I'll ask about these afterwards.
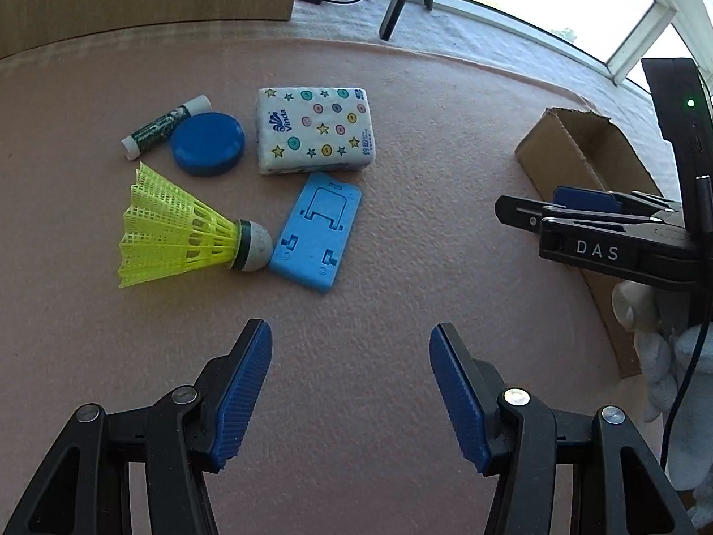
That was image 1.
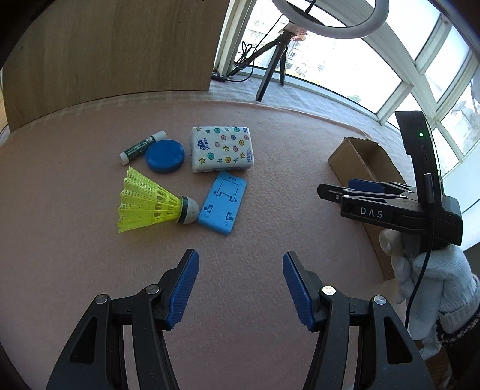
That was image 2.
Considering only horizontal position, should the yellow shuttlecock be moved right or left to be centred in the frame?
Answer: right
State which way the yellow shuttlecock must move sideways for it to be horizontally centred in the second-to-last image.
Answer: right
